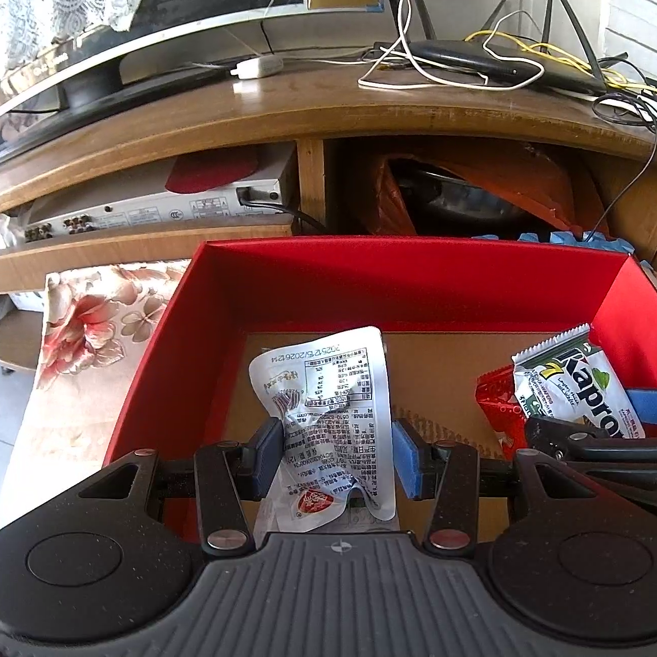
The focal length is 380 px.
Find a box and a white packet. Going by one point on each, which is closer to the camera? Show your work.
Box: at (452, 307), depth: about 23.5 cm
White packet: at (326, 388), depth: about 15.6 cm
Depths: 15.6 < 23.5
Closer to the camera: white packet
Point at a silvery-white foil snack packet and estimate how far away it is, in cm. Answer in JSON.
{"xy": [564, 377], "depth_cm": 16.1}
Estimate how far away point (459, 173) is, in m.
0.32
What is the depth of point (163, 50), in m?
0.46
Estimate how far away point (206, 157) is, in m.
0.31
